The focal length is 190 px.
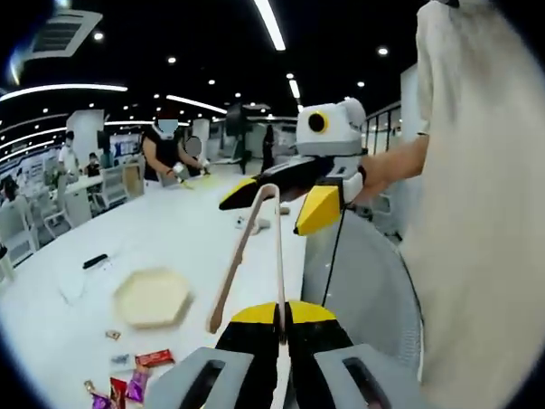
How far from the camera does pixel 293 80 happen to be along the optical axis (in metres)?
3.55

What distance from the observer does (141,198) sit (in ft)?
3.67

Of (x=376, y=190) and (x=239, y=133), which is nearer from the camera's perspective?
(x=376, y=190)

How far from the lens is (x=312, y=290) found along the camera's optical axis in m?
0.43

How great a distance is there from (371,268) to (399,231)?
2545mm

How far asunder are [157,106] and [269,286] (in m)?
5.33

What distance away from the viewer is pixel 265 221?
0.80 m

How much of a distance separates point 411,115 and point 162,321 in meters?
3.09

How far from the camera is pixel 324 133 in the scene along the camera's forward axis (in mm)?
202

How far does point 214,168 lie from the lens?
7.654 feet

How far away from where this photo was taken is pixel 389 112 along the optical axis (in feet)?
12.13

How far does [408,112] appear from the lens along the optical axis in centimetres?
201.4

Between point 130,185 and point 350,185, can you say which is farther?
point 130,185

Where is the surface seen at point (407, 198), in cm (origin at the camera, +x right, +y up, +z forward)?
(178.4, 9.4, 209.0)

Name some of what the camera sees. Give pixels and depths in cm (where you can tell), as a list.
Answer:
- cream hexagonal tray [154,298]: 36.3 cm
- wrapped candies [123,387]
- white table [180,239]: 65.8 cm

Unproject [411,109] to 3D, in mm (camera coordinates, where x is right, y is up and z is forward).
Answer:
(1917, 1356, 1895)

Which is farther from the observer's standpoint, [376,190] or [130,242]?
[130,242]

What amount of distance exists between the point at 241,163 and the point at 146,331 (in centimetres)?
211.1
